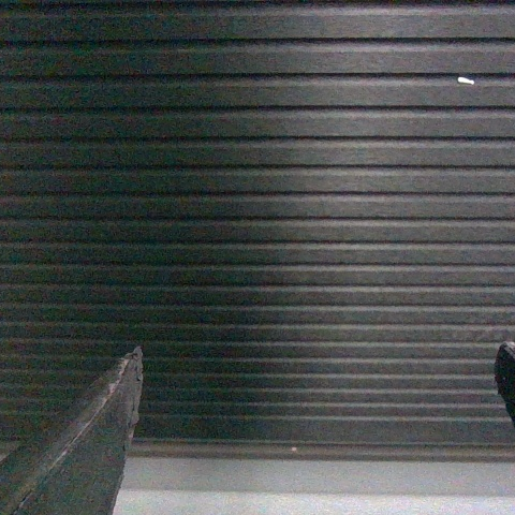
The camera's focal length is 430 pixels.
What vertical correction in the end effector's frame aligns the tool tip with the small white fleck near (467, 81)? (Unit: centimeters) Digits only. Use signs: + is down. -3.1
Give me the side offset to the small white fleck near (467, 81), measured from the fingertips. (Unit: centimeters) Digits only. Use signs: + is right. +12.3
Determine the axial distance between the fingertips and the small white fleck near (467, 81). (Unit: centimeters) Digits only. 25.4
